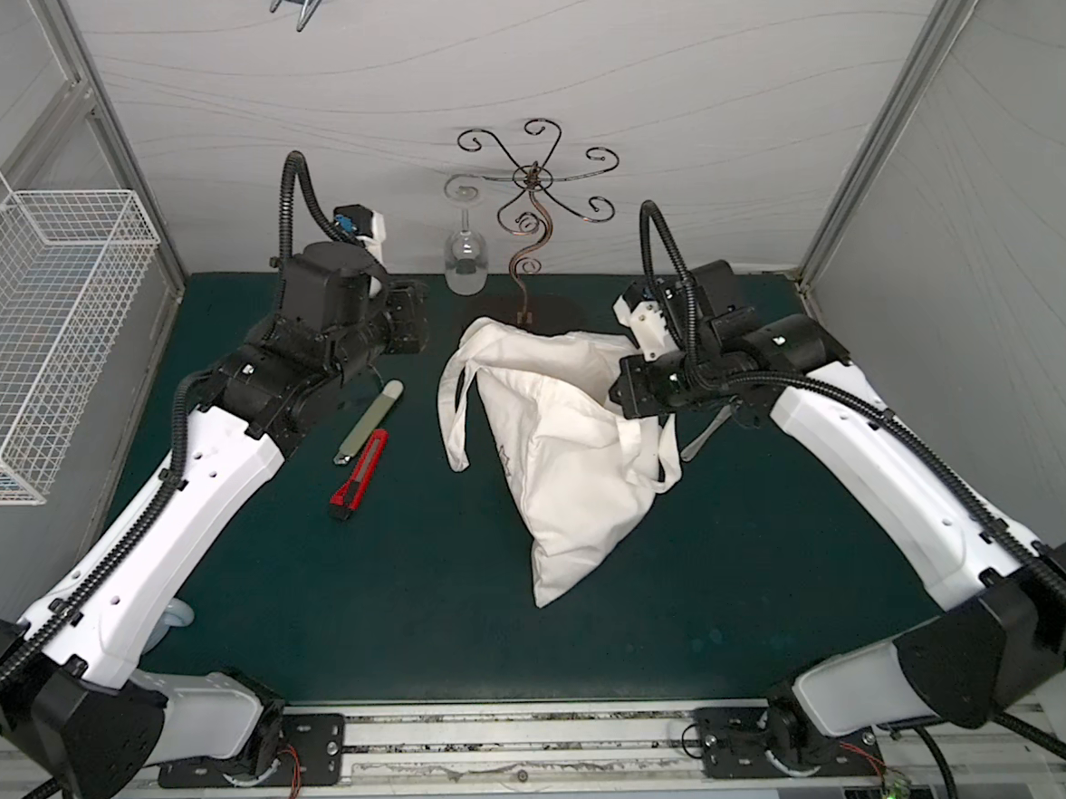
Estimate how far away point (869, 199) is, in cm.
111.2
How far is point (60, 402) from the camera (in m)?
0.63
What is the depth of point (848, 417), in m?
0.50
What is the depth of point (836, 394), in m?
0.50
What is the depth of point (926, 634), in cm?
45.4
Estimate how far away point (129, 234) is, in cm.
75.9
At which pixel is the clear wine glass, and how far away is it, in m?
(463, 256), 0.967 m
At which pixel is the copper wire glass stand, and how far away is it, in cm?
(531, 206), 95.6 cm
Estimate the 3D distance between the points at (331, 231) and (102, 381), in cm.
31.3
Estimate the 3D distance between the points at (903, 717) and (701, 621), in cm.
32.0
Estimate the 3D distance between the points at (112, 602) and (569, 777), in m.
0.57
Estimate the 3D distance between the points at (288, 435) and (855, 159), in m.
1.04
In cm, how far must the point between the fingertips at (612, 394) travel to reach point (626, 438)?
8.7
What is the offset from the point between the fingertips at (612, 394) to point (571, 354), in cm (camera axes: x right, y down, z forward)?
-3.8, -4.6, 7.1
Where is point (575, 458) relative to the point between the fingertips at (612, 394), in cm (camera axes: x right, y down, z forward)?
-3.8, 8.6, 4.5
